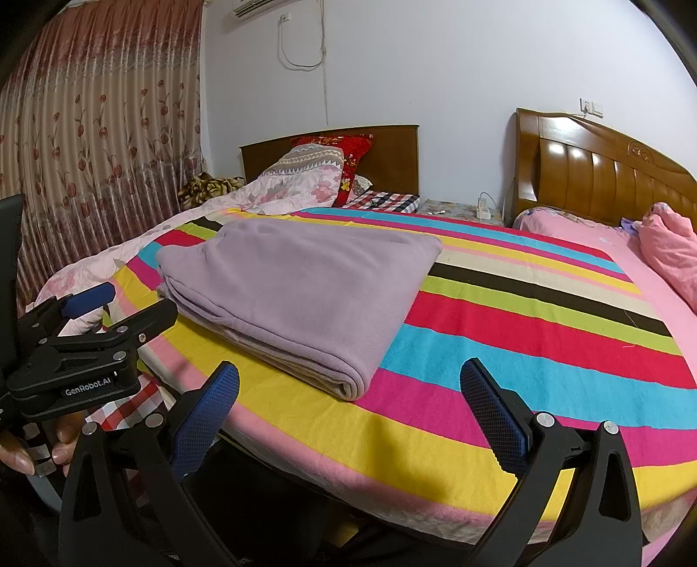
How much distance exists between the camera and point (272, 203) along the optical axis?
1.173 m

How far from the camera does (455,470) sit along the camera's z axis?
4.94 inches

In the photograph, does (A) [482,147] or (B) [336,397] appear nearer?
(B) [336,397]

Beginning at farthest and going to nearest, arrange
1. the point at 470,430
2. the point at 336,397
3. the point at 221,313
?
the point at 221,313
the point at 336,397
the point at 470,430

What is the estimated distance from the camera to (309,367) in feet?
0.573

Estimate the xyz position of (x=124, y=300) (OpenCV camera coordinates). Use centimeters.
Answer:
(-38.7, 1.8, 33.6)

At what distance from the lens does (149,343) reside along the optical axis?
0.781 feet

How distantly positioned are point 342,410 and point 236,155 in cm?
247.0

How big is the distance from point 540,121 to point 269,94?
1.908 metres

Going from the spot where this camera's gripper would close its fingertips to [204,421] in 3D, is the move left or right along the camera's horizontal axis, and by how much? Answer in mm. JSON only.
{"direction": "left", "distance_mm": 49}

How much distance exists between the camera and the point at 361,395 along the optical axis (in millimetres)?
167

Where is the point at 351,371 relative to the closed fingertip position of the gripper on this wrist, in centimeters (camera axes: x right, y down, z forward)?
(-0.1, 1.4, 3.3)

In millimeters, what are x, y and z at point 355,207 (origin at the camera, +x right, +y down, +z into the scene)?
(25, -431, 1370)

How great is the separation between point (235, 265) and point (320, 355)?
15.9 cm

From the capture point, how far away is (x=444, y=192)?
5.008ft

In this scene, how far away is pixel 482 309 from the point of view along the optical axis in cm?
25.9

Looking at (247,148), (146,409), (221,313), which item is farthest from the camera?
(247,148)

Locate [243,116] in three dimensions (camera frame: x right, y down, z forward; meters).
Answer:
(-0.917, -1.481, 1.807)

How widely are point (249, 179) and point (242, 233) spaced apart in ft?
6.795

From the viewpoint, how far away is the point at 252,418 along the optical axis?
0.167 meters

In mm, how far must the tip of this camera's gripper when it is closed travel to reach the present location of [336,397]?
68

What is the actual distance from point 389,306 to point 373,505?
154 millimetres

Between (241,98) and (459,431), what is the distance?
2.543m

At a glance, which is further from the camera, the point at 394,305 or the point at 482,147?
the point at 482,147

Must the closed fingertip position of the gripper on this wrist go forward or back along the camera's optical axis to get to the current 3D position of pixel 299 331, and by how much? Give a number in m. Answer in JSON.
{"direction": "forward", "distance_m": 0.059}

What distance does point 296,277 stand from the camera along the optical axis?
24.3 cm

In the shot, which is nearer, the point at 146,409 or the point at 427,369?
the point at 427,369
